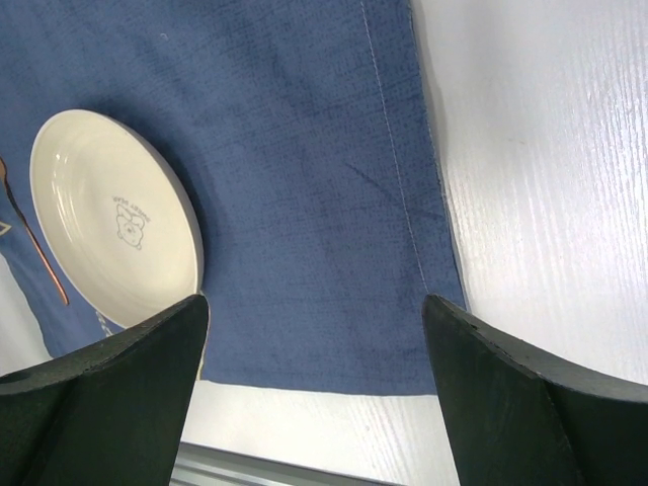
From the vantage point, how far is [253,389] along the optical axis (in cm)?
36.7

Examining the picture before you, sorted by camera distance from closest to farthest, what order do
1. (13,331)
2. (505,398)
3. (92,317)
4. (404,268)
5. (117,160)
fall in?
(505,398), (404,268), (117,160), (92,317), (13,331)

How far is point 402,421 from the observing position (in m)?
0.300

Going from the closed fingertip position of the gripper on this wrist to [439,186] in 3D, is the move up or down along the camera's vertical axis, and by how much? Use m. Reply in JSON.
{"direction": "up", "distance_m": 0.053}

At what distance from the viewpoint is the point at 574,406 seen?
61 millimetres

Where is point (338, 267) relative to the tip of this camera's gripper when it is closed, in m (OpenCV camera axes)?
(0.014, -0.006, 0.123)

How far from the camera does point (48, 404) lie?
6.1 cm

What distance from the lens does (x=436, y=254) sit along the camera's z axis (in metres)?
0.236

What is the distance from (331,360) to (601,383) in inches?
9.78

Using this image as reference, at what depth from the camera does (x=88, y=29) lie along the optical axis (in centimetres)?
29.1

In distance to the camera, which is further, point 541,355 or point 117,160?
point 117,160

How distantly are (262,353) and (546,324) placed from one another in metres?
0.218

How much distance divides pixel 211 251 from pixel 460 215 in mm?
195

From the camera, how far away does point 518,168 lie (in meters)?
0.201

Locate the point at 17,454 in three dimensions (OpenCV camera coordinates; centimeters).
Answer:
(-4.5, 3.0, 5.7)

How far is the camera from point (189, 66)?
0.263m

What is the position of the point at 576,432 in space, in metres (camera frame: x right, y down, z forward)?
(0.039, 0.029, 0.061)

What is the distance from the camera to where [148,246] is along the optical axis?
0.349 meters

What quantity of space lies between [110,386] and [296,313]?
0.746 feet

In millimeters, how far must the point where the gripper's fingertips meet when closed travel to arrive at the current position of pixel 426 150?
115

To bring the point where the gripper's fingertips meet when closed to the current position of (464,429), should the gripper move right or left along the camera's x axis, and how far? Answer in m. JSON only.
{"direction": "right", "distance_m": 0.042}

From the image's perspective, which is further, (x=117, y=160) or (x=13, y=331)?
(x=13, y=331)

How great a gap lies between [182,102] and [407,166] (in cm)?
16.5

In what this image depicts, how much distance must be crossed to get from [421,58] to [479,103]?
3.7cm

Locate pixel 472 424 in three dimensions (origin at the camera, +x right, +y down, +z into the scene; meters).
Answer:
(0.038, 0.046, 0.102)

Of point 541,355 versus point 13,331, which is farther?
point 13,331

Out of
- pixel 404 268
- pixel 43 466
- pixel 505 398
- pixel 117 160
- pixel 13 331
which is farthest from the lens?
pixel 13 331
